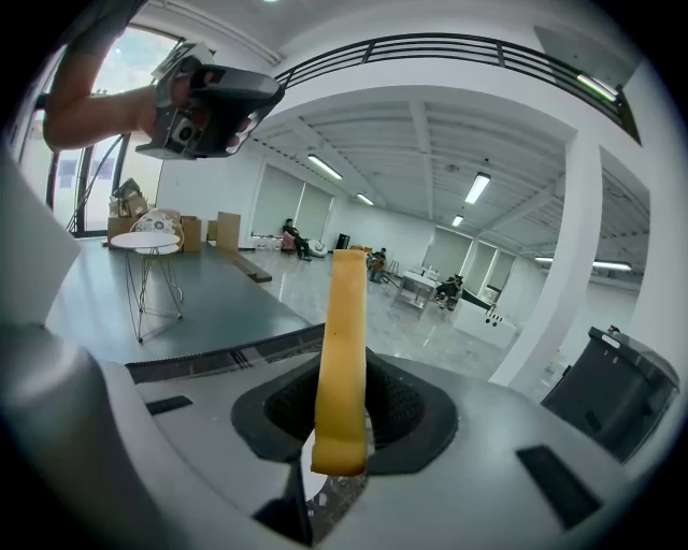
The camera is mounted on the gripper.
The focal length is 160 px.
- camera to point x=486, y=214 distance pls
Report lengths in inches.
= 125.5
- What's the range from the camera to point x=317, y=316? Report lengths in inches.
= 89.2
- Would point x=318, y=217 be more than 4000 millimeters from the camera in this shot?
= Yes
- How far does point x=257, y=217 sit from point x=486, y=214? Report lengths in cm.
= 610.4
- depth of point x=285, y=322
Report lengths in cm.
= 148.7
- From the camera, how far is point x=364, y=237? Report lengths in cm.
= 640.6
